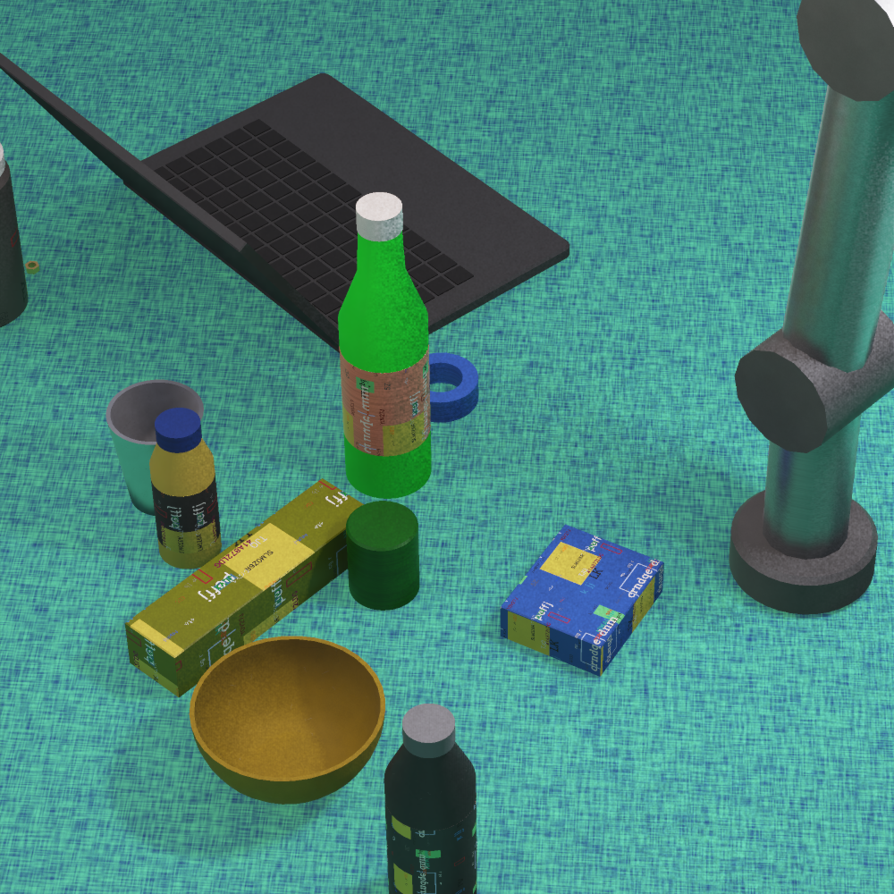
1. Given the spot at pixel x=807, y=577 and the spot at pixel x=133, y=150, return the one farther from the camera. Reply in plain English.
The spot at pixel x=133, y=150 sits farther back.
2. Find the distance between the bottle at x=431, y=808 and the cylinder at x=383, y=555. Use m. Reply in plain English.
Estimated: 0.27 metres.
3. camera to the laptop at x=310, y=194 distance pls
Use m. Reply in plain English.
Estimated at 2.21 metres.
4. Estimate the camera's range to the cylinder at x=383, y=555. Use m. Reply in plain English.
1.86 metres, roughly.
5. Guess how far the spot at pixel x=81, y=84 is from the lens. Use m. Reply in plain English.
About 2.35 metres.
